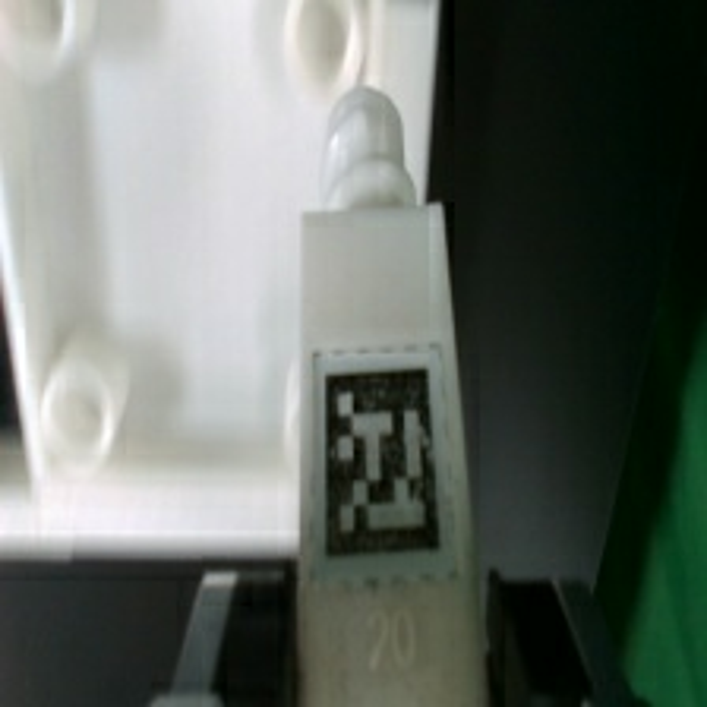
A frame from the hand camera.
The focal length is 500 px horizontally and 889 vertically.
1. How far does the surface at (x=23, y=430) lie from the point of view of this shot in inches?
About 10.2 inches
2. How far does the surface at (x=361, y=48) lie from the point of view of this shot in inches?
About 8.5 inches
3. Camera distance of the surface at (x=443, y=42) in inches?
About 9.2 inches
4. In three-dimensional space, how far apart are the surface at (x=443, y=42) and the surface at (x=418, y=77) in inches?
About 1.2 inches
